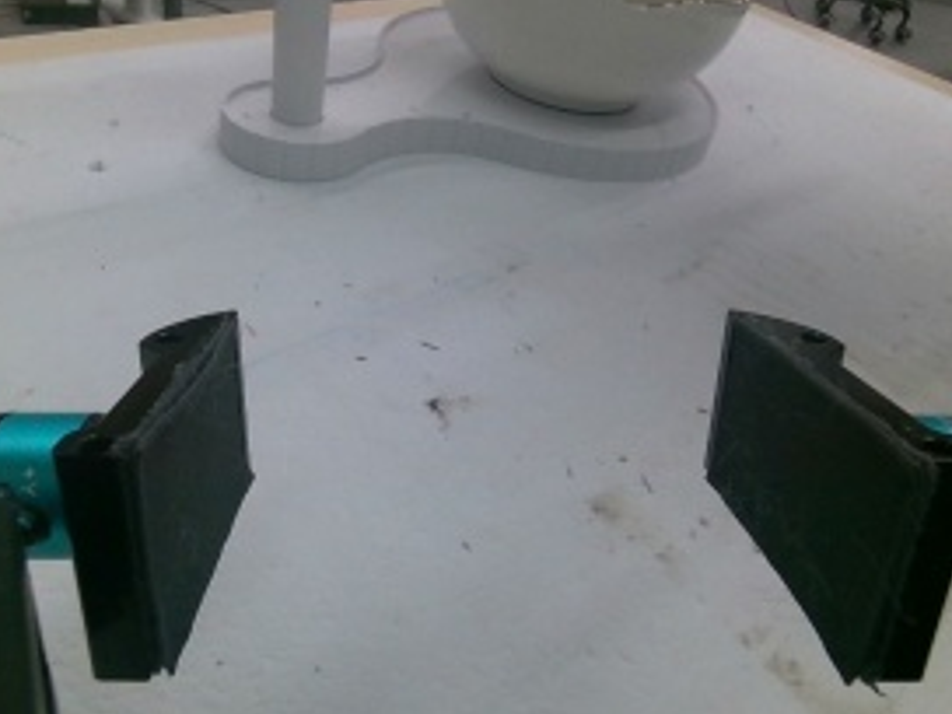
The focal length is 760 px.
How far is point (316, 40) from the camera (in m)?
0.272
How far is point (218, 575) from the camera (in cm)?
15.9
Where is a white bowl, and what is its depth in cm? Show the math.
Position in the image: (596, 15)
Edge pixels: (453, 24), (736, 24)
Span in pixels = 736 - 453 = 283 px
Actual span ~ 11.6 cm
Depth = focal length * actual span / span in pixels = 760 * 11.6 / 283 = 31.2 cm
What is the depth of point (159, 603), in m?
0.077
